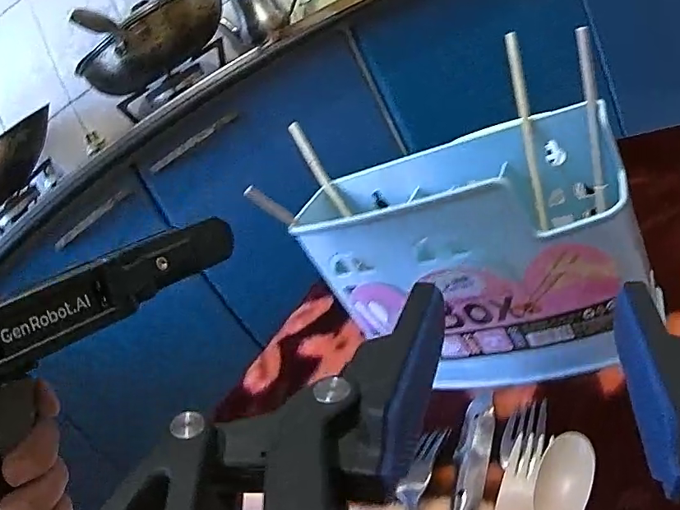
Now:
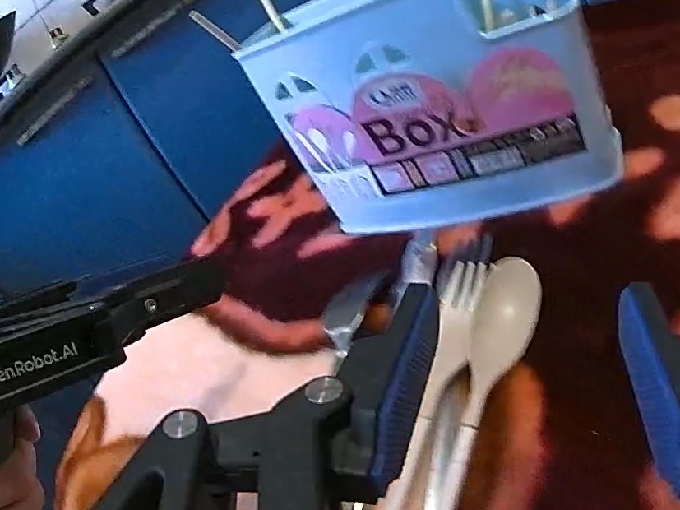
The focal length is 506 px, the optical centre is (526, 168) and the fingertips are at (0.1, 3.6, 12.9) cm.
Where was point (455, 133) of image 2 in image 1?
[511, 314]
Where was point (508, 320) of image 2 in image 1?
[567, 494]
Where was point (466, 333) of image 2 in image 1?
[530, 503]
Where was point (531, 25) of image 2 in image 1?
[583, 223]
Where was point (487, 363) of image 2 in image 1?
out of view
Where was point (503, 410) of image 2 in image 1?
out of view
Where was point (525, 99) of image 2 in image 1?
[578, 287]
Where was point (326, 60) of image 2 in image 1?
[386, 246]
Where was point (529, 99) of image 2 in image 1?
[582, 286]
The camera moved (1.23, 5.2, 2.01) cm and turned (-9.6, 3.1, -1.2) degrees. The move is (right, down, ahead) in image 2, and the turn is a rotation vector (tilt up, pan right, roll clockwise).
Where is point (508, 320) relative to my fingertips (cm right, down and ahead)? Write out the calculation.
Same point in image 1: (567, 494)
Lens distortion: too large to triangulate
Depth ~ 20.7 cm
Right of the camera ~ -0.7 cm
Down from the camera ~ 6.4 cm
From the fingertips = (right, down, depth) - fingertips = (-0.7, 6.4, 20.7) - (0.1, 3.6, 12.9) = (-0.8, 2.8, 7.8) cm
Between the fingers? no
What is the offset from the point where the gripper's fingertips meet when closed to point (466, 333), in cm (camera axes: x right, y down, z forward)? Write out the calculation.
Same point in image 1: (530, 503)
Lens distortion: too large to triangulate
Depth ~ 21.0 cm
Right of the camera ~ -2.6 cm
Down from the camera ~ 7.2 cm
From the fingertips = (right, down, depth) - fingertips = (-2.6, 7.2, 21.0) - (0.1, 3.6, 12.9) = (-2.7, 3.6, 8.1) cm
Between the fingers? no
